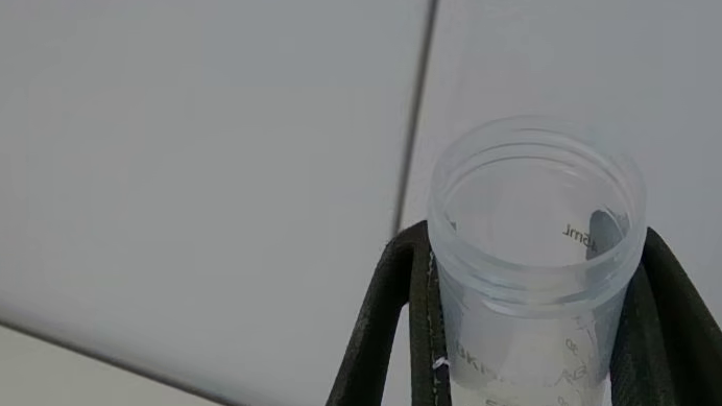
Tell me how far into the scene the surface at (x=311, y=225) sits, measured from the camera. In centimeters, please.
40.3 centimetres
From the camera, how far is the tube at (x=525, y=387) (centimeters)?
13.9 centimetres
What distance is there between the surface at (x=311, y=225) and the tube at (x=525, y=387) (centimeters)?
27.2 centimetres
Tell me the distance from the camera to the surface at (x=633, y=52). In centimeters, please.
28.2 centimetres
Estimate the distance from the camera to the surface at (x=46, y=7). In centimeters, please.
39.0 centimetres
what depth is the surface at (x=405, y=119) at
In centimeters, please.
34.2 centimetres
